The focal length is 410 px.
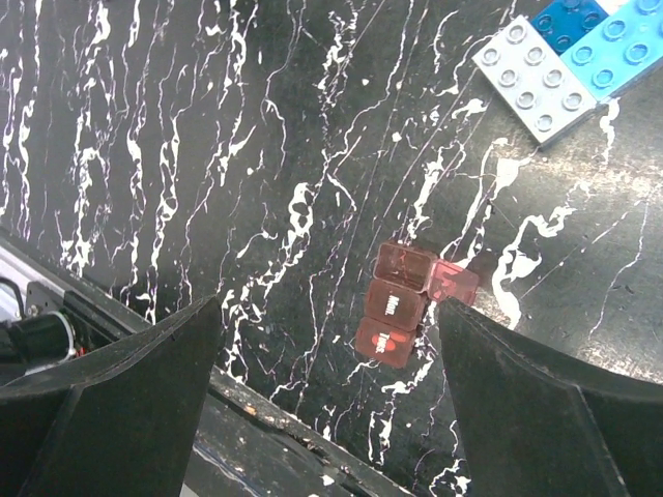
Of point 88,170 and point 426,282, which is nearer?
point 426,282

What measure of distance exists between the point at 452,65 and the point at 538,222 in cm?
11.9

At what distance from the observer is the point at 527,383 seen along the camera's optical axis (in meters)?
0.081

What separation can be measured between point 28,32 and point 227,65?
331 millimetres

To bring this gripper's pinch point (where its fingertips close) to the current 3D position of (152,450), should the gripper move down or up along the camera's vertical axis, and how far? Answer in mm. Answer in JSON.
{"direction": "down", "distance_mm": 26}

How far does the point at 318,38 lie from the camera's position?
31.5cm

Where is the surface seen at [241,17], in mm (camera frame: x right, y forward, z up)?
(-78, 347, 203)

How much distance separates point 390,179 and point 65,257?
0.440m

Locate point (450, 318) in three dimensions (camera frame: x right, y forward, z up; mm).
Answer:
(39, 133, -22)

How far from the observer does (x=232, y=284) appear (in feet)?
1.257

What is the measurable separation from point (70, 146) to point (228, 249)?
0.882 ft

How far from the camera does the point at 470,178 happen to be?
273 millimetres

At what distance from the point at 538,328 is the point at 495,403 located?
19.2 cm

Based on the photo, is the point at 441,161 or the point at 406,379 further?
the point at 406,379

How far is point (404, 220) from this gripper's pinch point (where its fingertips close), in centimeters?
16.4

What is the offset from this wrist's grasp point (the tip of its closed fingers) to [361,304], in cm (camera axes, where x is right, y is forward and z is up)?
(2.4, 17.3, -2.2)

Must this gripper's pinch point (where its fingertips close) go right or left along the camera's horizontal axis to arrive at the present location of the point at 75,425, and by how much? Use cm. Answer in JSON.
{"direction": "left", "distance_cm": 4.1}

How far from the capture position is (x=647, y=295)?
23.4cm

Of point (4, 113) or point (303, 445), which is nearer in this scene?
point (303, 445)

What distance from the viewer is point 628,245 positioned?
23.6cm

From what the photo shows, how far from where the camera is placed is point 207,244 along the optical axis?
39.3 cm

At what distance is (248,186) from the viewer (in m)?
0.362

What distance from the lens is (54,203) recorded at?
1.678 ft

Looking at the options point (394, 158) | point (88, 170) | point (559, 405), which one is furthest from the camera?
point (88, 170)

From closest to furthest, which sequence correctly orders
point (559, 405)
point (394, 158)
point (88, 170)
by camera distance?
point (559, 405)
point (394, 158)
point (88, 170)

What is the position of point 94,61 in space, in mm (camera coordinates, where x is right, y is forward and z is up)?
(-263, 445, 212)

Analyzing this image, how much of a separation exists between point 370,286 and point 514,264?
97mm
